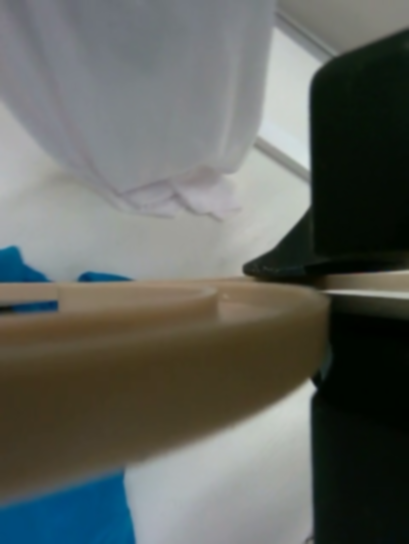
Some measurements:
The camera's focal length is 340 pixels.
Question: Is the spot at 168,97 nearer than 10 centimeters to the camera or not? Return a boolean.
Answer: false

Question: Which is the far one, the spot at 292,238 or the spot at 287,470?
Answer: I think the spot at 287,470.

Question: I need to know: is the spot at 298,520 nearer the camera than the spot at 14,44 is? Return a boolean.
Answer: false

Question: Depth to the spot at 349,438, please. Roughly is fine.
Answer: 3 centimeters.

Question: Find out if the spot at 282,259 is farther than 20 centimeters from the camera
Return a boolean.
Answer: false

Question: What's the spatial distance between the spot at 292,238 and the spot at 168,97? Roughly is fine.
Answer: 20 centimeters

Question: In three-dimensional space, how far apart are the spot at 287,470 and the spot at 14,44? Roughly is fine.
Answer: That's roughly 42 centimeters.

